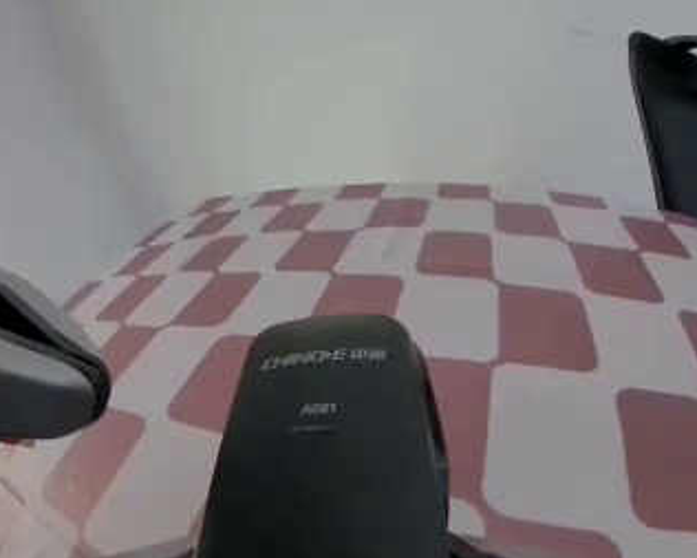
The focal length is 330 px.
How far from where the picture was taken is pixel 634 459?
12.1 cm

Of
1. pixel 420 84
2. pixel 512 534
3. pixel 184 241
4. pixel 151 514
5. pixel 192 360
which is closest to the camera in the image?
pixel 512 534

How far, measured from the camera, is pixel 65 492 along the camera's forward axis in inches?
5.70

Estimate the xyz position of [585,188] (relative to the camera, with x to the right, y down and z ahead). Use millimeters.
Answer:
(634, -274, 829)

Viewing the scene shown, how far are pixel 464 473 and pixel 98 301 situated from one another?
44.3 cm

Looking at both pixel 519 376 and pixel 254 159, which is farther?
pixel 254 159

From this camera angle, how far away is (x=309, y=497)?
0.074 m

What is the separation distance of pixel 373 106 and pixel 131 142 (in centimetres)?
95.1

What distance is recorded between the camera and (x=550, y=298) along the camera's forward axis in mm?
231

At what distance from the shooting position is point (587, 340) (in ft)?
0.631

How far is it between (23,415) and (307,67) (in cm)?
103.8

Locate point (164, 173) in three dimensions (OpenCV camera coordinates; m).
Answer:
(-0.704, -0.443, 1.230)

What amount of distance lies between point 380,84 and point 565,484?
963 millimetres

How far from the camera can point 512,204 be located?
37.8 centimetres

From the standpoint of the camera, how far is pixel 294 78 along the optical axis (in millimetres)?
921

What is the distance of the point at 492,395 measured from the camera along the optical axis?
16.9 centimetres

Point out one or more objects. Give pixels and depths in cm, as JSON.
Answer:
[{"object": "desk telephone", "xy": [323, 464], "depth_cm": 8.1}]

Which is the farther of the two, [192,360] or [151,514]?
[192,360]
